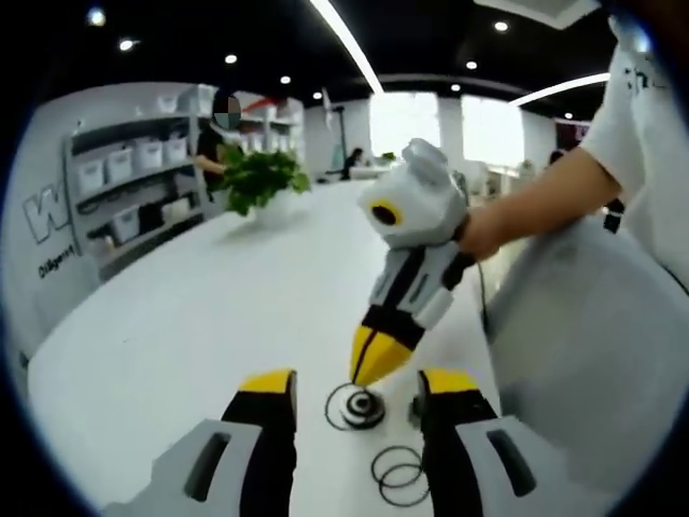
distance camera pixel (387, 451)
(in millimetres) 153
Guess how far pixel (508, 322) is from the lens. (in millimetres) 257
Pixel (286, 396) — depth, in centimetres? 8
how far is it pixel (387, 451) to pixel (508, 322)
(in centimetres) 23
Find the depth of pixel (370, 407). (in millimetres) 180
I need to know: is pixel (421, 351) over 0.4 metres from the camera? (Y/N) N
